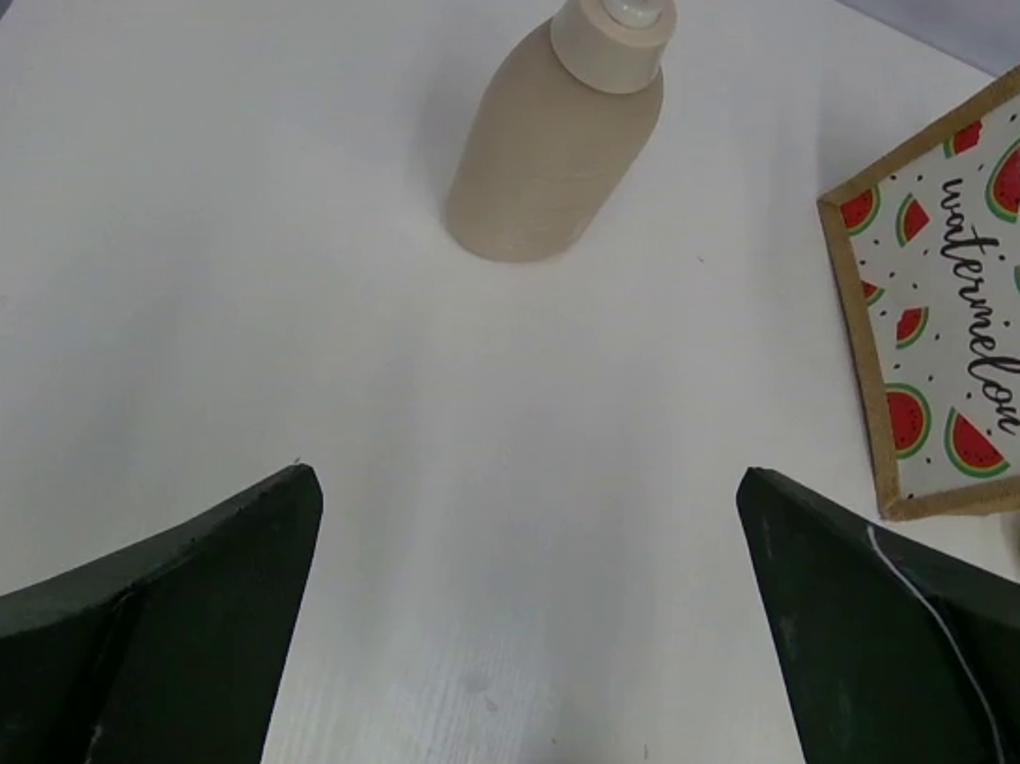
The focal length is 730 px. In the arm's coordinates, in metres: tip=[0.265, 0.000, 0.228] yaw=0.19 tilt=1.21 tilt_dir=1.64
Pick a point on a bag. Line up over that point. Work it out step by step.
Bag: pixel (998, 385)
Where the gripper would land: (402, 569)
Gap right in the image ≈ 0.291 m
Gap up in the image ≈ 0.096 m
Image right, in the arm's axes = (cos(yaw), sin(yaw)) = (cos(0.19), sin(0.19)) = (0.982, 0.189)
Image up, in the arm's axes = (-sin(yaw), cos(yaw)) = (-0.189, 0.982)
Move = gap right × image right + gap up × image up = 0.291 × (0.982, 0.189) + 0.096 × (-0.189, 0.982) = (0.268, 0.149) m
Target = tip + move = (0.265, 0.000) + (0.268, 0.149) = (0.533, 0.149) m
Length of the move = √(0.268² + 0.149²) = 0.307 m
Lined up to begin with (within 0.02 m)? 0.307 ≥ 0.02, so no
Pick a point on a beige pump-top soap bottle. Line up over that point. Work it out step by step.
Beige pump-top soap bottle: pixel (570, 103)
Where the gripper would land: (402, 569)
Gap right in the image ≈ 0.039 m
Gap up in the image ≈ 0.174 m
Image right, in the arm's axes = (cos(yaw), sin(yaw)) = (cos(0.19), sin(0.19)) = (0.982, 0.189)
Image up, in the arm's axes = (-sin(yaw), cos(yaw)) = (-0.189, 0.982)
Move = gap right × image right + gap up × image up = 0.039 × (0.982, 0.189) + 0.174 × (-0.189, 0.982) = (0.005, 0.178) m
Target = tip + move = (0.265, 0.000) + (0.005, 0.178) = (0.270, 0.178) m
Length of the move = √(0.005² + 0.178²) = 0.178 m
Lined up to begin with (within 0.02 m)? 0.178 ≥ 0.02, so no
